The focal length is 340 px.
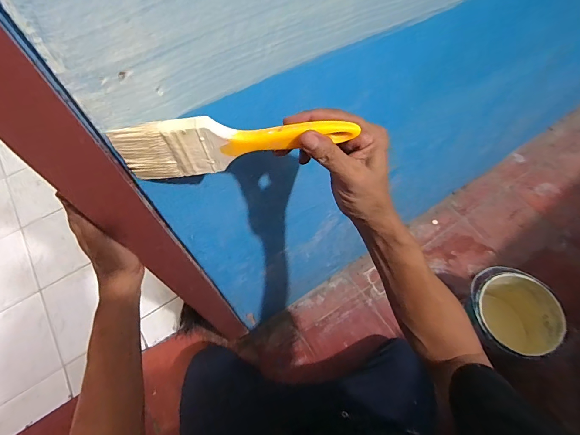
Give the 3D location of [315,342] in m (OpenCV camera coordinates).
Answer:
(0.069, 0.326, 0.891)

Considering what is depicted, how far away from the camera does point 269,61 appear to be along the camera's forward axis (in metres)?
0.325

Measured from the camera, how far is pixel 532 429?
27.90 inches

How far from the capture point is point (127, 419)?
394 mm

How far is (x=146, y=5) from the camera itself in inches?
9.38

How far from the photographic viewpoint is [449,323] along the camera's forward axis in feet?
1.301

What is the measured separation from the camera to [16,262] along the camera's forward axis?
1064 millimetres

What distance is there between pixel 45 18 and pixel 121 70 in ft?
0.170

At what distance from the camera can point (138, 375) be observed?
1.392 ft

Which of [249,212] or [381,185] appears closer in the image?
[381,185]

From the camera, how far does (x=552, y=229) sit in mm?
1025

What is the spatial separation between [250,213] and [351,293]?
21.63 inches

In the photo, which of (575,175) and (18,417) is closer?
(18,417)

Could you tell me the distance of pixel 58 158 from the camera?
0.287 meters

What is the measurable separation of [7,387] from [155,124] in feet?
3.259

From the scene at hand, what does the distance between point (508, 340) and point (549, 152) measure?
2.430 feet

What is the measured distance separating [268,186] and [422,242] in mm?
718

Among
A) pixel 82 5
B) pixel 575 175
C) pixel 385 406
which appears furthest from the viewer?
pixel 575 175

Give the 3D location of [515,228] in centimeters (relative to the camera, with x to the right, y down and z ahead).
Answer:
(70.8, 3.4, 103.8)

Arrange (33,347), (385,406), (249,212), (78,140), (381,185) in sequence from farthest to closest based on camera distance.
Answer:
(33,347)
(385,406)
(249,212)
(381,185)
(78,140)

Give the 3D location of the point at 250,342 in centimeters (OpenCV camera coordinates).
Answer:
(-10.1, 32.9, 90.6)

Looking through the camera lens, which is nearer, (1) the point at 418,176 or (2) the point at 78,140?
(2) the point at 78,140

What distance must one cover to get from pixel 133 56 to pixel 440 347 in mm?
431
